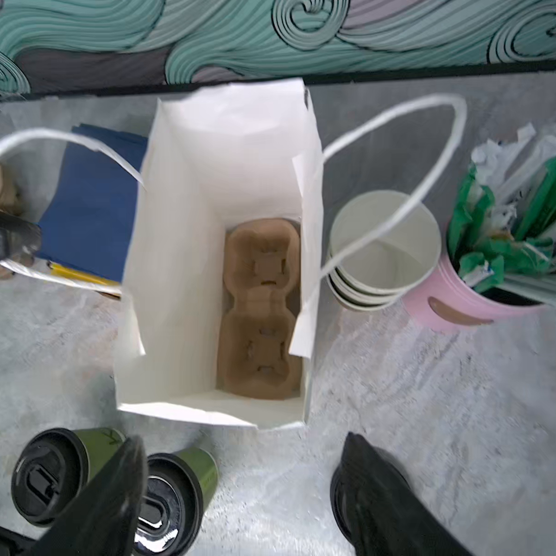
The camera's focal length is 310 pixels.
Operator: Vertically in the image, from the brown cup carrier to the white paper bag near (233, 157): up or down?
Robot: up
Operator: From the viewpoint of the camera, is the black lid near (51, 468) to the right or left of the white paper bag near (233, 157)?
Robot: left
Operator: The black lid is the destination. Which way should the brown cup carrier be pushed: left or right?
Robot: left
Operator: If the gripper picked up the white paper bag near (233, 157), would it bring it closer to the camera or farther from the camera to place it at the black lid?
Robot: closer
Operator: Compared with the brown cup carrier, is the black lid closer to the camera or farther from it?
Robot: closer
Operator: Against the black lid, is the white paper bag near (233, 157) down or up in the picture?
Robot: up
